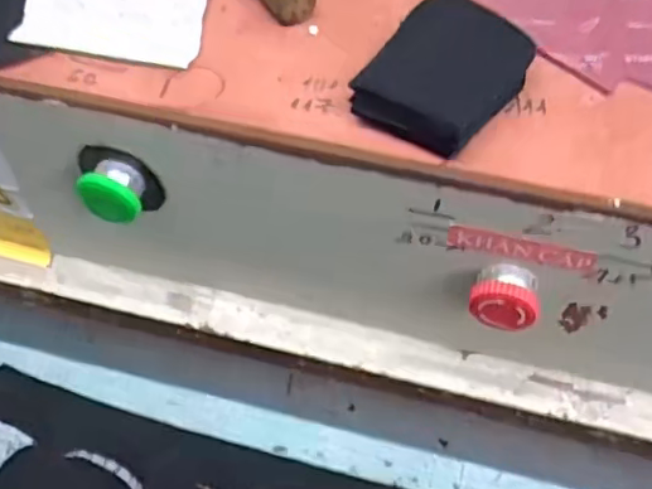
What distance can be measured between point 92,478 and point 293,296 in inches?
8.10

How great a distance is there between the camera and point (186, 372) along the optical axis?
2.019 feet

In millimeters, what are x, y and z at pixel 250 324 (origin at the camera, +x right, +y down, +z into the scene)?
(-53, 56, 509)

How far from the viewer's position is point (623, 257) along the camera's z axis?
37.0 cm

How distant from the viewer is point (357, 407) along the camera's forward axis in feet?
1.931

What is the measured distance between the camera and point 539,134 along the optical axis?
398 millimetres

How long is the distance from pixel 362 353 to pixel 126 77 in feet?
0.769

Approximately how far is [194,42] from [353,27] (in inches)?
4.00

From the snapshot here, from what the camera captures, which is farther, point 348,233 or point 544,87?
point 348,233

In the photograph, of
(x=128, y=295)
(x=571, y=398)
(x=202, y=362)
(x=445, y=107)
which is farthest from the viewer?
(x=202, y=362)

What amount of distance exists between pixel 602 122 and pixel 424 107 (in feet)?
0.344

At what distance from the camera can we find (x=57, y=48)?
450 mm

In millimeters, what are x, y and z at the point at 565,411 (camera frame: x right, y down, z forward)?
(156, 108, 464)

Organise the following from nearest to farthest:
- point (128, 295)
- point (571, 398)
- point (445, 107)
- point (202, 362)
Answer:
point (445, 107) → point (571, 398) → point (128, 295) → point (202, 362)

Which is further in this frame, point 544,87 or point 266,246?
point 266,246

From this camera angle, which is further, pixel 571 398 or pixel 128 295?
pixel 128 295

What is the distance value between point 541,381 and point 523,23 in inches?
9.16

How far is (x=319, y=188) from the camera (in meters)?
0.559

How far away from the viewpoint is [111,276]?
533mm

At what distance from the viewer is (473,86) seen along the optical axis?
1.285ft

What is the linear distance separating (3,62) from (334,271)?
0.273 metres

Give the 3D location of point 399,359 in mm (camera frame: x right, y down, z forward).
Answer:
(50, 79, 492)

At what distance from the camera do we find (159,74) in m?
0.445
